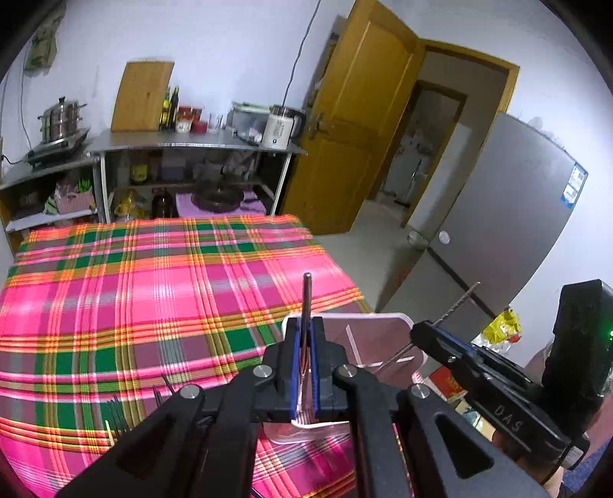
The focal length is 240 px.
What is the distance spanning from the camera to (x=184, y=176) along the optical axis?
49.78 inches

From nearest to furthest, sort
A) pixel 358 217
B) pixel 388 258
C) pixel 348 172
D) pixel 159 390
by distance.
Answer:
pixel 159 390 < pixel 348 172 < pixel 388 258 < pixel 358 217

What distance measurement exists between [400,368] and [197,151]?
1.494m

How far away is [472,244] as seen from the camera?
0.821 metres

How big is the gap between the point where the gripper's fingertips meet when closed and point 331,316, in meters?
0.095

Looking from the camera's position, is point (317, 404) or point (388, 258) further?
point (388, 258)

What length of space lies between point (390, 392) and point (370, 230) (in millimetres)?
2537

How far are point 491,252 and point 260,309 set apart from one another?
0.942 meters

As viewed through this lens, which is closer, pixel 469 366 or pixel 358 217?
pixel 469 366

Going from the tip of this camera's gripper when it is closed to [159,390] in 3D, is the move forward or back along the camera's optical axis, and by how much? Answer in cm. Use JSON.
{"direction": "forward", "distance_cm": 8.7}

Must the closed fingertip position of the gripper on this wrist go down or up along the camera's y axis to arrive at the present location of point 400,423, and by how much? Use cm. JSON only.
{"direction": "down", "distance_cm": 1.8}

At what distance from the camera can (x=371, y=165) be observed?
176.5cm

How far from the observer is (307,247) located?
1.778 feet

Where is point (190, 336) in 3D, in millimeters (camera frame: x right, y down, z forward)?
(-154, 100, 288)

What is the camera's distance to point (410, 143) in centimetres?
303.7

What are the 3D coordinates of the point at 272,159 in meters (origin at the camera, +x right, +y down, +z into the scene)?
(-0.207, -0.701, 1.485)

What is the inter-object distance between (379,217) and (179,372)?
2979 millimetres

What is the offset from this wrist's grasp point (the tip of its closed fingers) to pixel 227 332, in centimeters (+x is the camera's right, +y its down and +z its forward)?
(-10.7, 6.3, 18.5)

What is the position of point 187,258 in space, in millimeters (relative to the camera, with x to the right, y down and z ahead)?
(-213, -10, 400)

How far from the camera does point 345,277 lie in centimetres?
48.9

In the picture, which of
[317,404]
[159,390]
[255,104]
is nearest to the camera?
[317,404]

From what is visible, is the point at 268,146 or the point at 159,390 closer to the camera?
the point at 159,390

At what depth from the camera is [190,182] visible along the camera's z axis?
128.0 centimetres

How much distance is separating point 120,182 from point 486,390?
1571mm

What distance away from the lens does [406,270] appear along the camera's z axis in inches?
81.58

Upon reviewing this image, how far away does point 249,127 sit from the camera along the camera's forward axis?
1.211 m

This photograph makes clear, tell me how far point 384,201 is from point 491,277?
2835mm
